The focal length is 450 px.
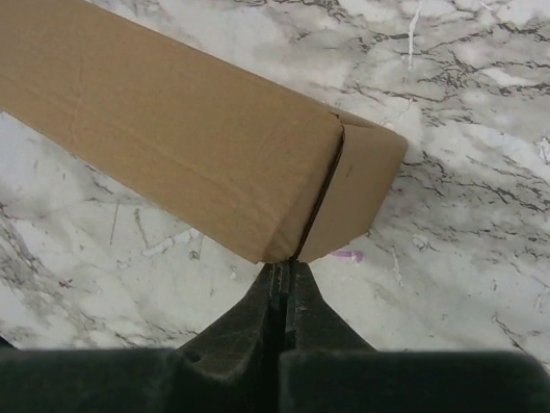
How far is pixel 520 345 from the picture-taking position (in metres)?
0.197

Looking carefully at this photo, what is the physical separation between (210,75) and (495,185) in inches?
5.29

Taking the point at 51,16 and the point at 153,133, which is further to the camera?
the point at 51,16

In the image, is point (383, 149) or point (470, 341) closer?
point (383, 149)

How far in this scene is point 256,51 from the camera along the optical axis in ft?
0.813

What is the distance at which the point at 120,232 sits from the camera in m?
0.303

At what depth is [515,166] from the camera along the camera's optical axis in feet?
0.634

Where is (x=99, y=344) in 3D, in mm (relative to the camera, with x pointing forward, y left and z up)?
(320, 122, -96)

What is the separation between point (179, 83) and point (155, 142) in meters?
0.021

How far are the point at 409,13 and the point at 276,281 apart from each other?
156 mm

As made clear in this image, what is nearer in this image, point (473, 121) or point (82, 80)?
point (82, 80)

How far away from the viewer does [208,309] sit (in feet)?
0.903

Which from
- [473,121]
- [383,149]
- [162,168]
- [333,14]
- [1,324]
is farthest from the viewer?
[1,324]

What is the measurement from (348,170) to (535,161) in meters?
0.100

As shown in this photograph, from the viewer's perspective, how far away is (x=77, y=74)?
0.536 feet

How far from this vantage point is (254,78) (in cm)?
14.4

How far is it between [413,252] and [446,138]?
56 millimetres

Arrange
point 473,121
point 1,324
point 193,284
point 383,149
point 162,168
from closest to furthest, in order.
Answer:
point 162,168
point 383,149
point 473,121
point 193,284
point 1,324

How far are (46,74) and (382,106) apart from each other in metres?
0.144

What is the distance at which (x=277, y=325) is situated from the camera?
95mm

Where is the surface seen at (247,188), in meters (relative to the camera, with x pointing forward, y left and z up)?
(0.134, 0.008, 0.005)

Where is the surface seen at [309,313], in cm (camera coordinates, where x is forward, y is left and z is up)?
(9.5, -0.7, -2.3)

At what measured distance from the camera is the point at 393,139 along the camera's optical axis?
0.186 m
